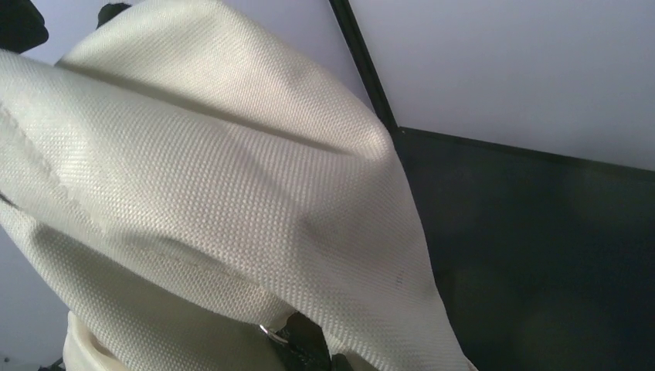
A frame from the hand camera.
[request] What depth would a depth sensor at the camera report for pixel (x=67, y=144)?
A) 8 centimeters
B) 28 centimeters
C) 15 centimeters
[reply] A) 8 centimeters
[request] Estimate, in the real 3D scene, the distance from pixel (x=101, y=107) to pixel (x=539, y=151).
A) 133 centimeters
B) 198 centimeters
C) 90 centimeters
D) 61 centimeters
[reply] D) 61 centimeters
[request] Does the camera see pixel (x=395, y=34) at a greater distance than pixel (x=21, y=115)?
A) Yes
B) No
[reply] A) Yes
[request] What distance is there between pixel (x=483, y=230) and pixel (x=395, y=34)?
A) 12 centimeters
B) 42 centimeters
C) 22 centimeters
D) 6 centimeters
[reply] B) 42 centimeters
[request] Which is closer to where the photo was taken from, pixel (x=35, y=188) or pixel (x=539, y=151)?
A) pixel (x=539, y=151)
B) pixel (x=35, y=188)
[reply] B) pixel (x=35, y=188)
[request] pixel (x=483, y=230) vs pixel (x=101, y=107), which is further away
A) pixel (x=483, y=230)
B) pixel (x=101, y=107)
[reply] A) pixel (x=483, y=230)
